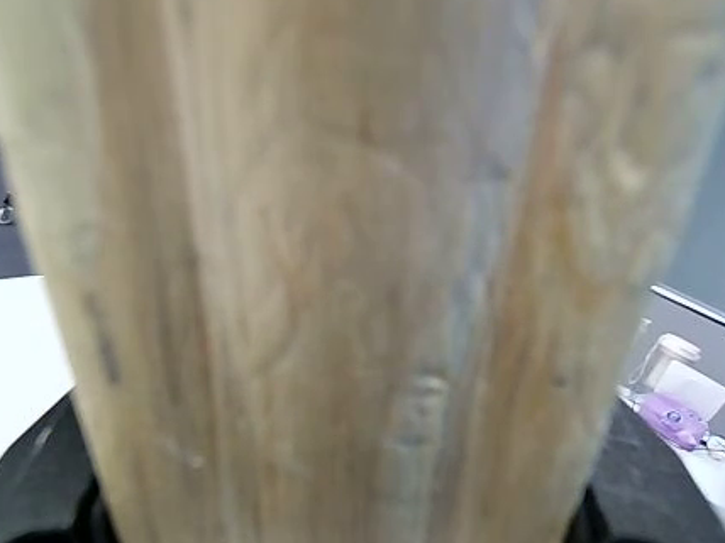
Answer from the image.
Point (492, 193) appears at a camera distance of 1.7 inches.
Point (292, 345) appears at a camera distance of 1.9 inches.
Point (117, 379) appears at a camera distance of 2.0 inches.
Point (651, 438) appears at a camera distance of 2.6 inches.
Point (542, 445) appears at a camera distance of 2.1 inches.
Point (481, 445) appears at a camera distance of 2.1 inches.
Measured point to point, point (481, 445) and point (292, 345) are 0.9 inches apart.
